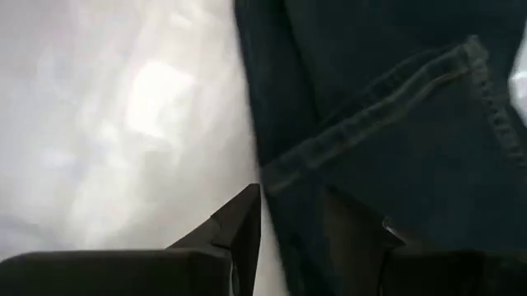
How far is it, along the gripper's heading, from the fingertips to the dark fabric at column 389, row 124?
~9.1 cm
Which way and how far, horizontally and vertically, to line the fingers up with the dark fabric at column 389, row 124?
right by 7.8 cm / up by 0.8 cm
